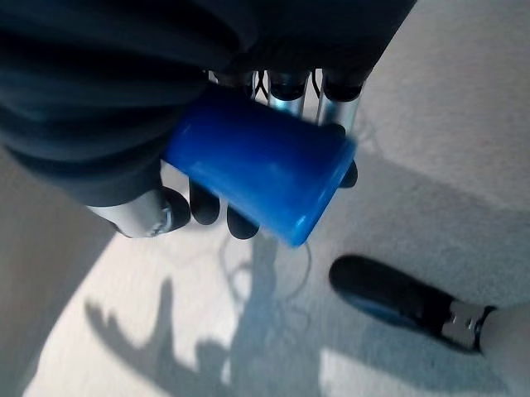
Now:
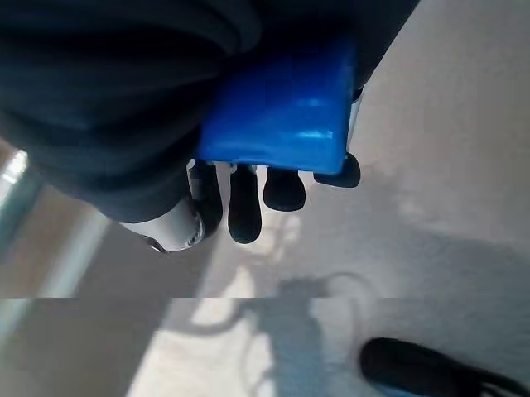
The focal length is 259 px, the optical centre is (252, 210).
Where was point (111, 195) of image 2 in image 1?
on the gripper
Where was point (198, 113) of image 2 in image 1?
on the gripper
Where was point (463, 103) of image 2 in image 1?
[493, 43]
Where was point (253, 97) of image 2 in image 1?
moved
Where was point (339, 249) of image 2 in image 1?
hidden
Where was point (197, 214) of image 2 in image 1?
on the gripper
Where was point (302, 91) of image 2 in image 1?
moved
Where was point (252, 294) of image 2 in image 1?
hidden
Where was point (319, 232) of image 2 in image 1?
hidden
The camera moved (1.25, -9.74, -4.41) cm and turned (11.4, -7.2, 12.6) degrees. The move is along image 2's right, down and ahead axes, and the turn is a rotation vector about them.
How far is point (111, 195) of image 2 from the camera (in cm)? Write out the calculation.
Match in image 1: it moves with the camera, so can't triangulate
Estimated depth ≈ 7.3 cm
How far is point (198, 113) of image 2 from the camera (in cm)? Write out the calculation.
Match in image 1: it moves with the camera, so can't triangulate
Estimated depth ≈ 7.2 cm
